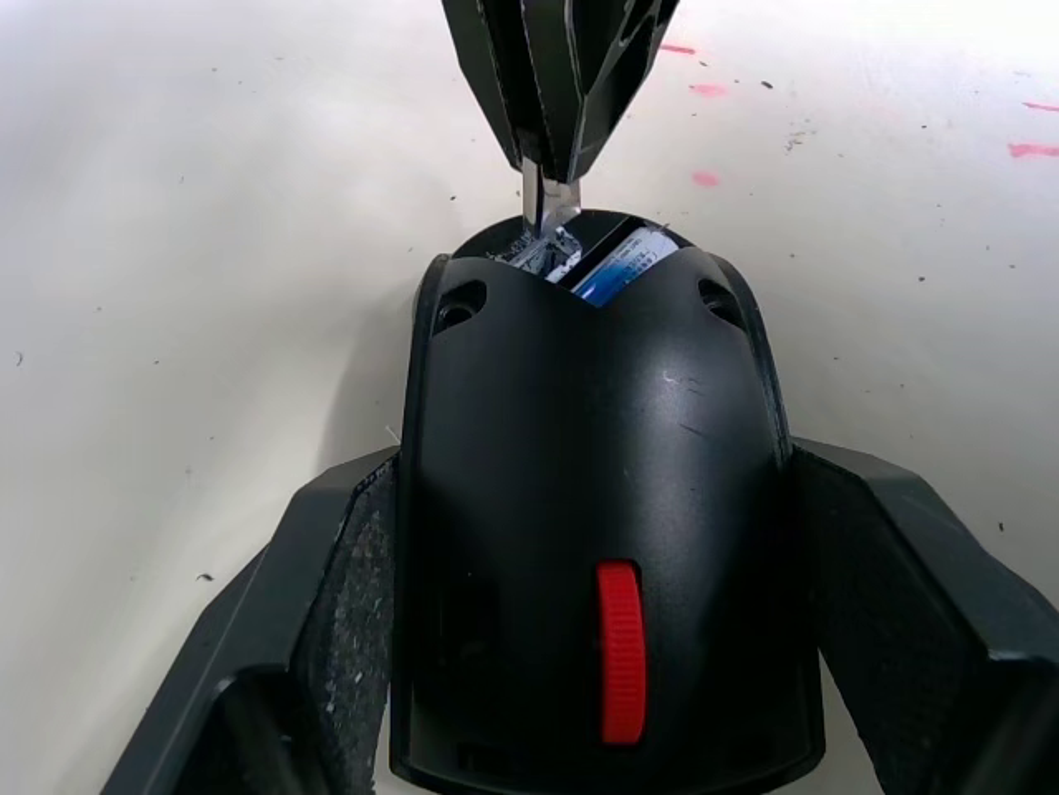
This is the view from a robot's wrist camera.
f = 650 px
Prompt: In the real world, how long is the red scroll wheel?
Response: 2.0 cm.

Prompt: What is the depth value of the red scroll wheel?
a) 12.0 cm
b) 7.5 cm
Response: b) 7.5 cm

